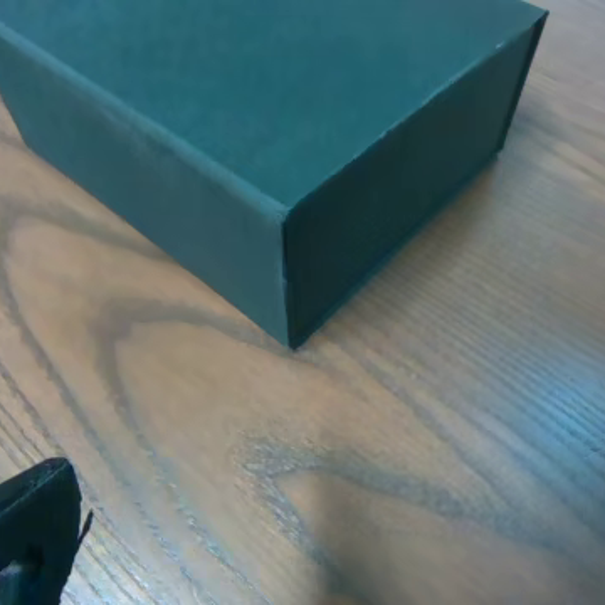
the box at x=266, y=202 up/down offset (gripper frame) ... up by 0.03 meters
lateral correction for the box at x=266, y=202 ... left
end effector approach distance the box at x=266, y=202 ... 0.10 meters
